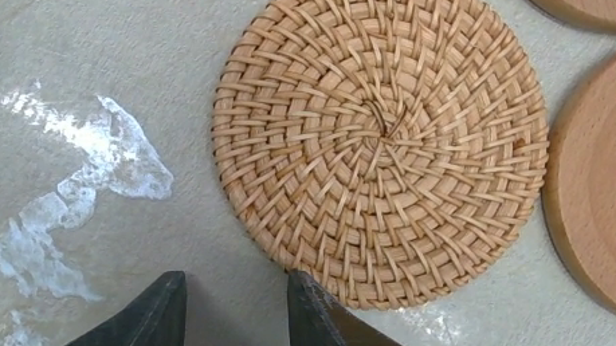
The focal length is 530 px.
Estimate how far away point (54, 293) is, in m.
0.151
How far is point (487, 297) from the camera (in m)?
0.159
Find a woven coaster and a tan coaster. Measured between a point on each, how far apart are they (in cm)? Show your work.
Woven coaster: pixel (381, 117), depth: about 15.1 cm
Tan coaster: pixel (601, 193), depth: about 15.5 cm
Offset across the image: about 7.0 cm
Depth offset = 15.5 - 15.1 = 0.4 cm
Total distance = sqrt(offset across the image^2 + depth offset^2) = sqrt(7.0^2 + 0.4^2) = 7.0 cm
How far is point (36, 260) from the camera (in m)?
0.150
